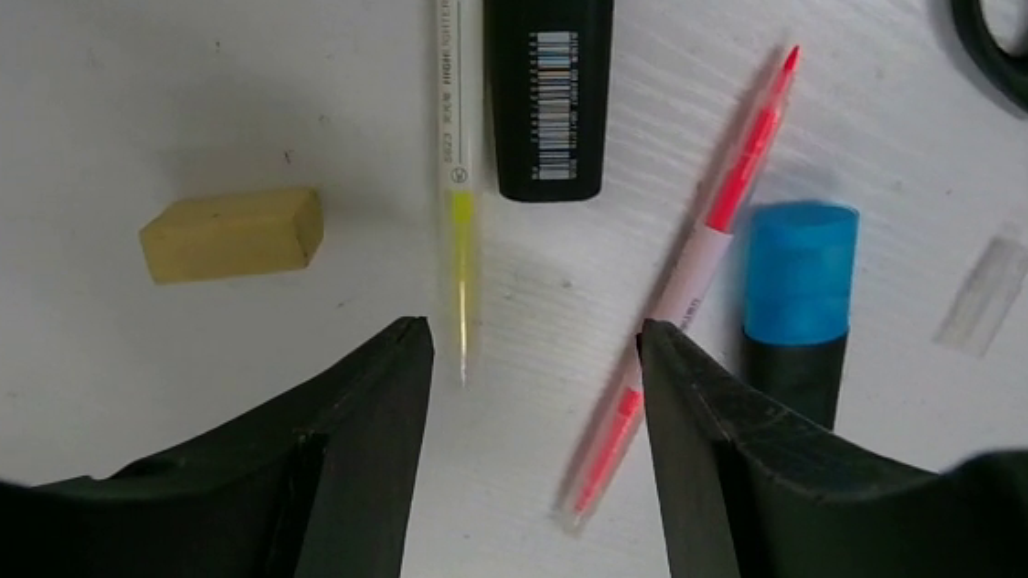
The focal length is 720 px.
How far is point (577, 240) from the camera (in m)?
0.178
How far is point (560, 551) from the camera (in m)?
0.217
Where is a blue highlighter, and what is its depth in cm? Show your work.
Position in the image: (803, 244)
Edges: (745, 307), (847, 317)
Span in pixels = sqrt((847 - 745)^2 + (317 - 307)^2) = 102 px
True span ≈ 2.5 cm
Distance = focal length * true span / span in pixels = 720 * 2.5 / 102 = 17.6 cm
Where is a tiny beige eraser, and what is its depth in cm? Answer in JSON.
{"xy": [242, 235], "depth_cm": 14.8}
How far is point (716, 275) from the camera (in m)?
0.185
